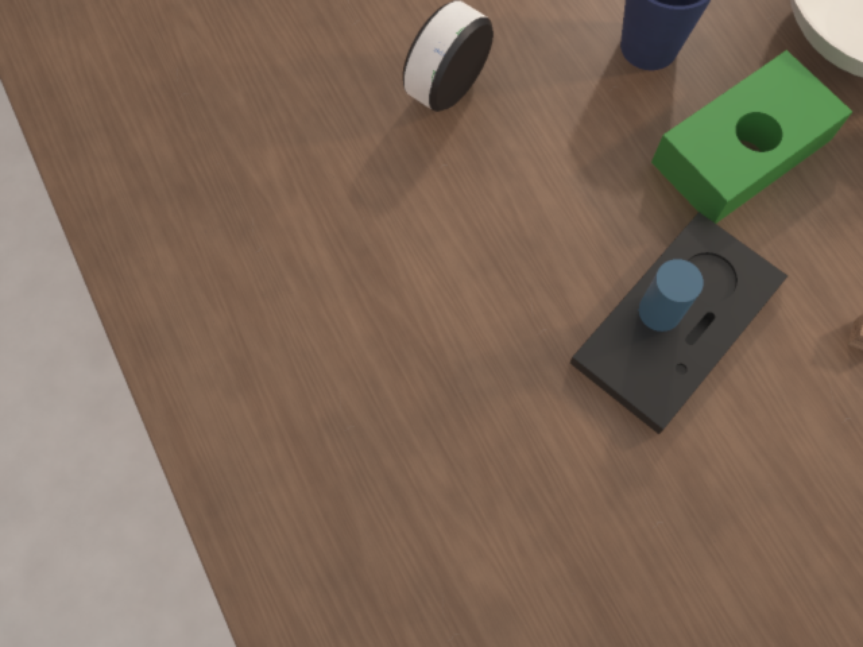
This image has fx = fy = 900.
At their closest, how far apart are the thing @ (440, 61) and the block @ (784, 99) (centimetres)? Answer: 16.2 centimetres.
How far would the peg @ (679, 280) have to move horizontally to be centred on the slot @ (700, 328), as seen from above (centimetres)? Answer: 3.2 centimetres.
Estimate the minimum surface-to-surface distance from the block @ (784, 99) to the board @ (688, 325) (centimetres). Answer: 0.5 centimetres.
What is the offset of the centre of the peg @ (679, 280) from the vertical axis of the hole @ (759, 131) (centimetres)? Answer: 16.6 centimetres.
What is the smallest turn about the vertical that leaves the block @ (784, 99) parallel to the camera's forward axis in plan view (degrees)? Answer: 54 degrees.
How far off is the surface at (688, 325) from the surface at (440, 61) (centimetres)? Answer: 27.9 centimetres.
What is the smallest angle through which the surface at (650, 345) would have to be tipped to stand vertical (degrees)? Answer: 90 degrees.
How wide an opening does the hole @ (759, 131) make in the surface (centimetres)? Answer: 3.7 centimetres.
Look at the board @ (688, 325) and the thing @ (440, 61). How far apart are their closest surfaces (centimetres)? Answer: 21.5 centimetres.
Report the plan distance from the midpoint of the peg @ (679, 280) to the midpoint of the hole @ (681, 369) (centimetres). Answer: 4.8 centimetres.
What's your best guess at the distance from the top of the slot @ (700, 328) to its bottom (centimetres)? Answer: 1.4 centimetres.
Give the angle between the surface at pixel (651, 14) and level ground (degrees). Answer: 83 degrees.
